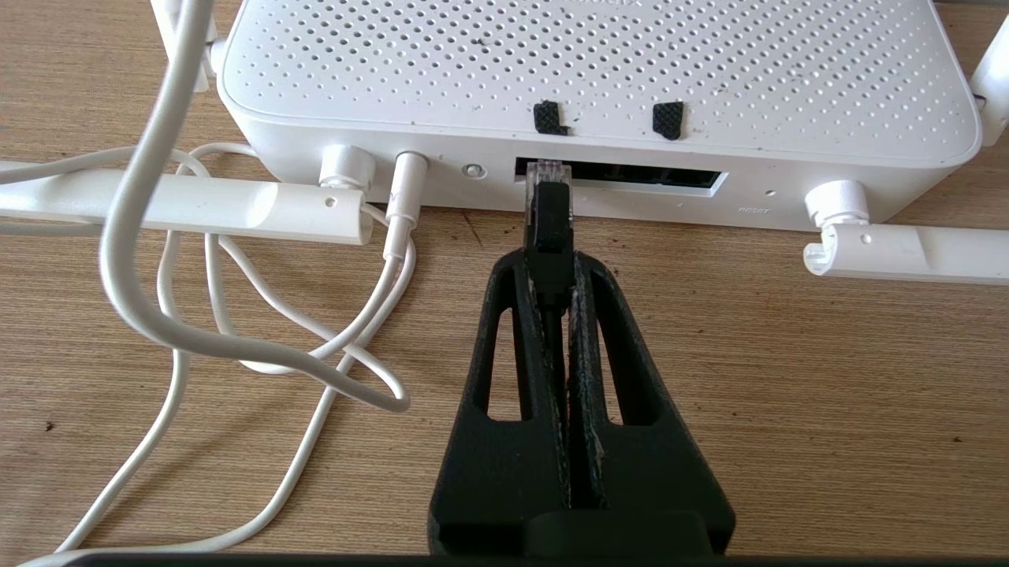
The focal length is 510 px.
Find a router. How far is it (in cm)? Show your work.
Location: (817, 85)
Endpoints: (232, 115), (977, 115)
Span in pixels = 977 - 232 = 745 px
Actual span ≈ 20.0 cm
Distance from the camera = focal length × actual span / span in pixels = 510 × 20.0 / 745 = 13.7 cm
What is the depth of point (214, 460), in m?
0.131
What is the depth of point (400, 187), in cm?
13.5
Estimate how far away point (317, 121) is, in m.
0.132
